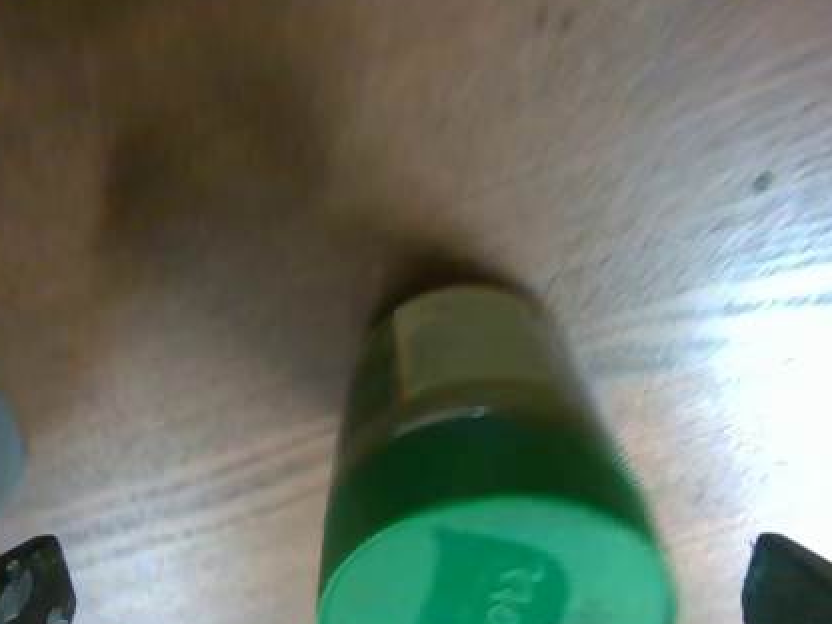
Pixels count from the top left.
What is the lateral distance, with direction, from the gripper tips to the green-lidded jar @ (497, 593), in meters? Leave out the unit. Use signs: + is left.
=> -0.015
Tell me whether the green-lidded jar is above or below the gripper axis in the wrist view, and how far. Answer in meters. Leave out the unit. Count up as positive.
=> -0.018
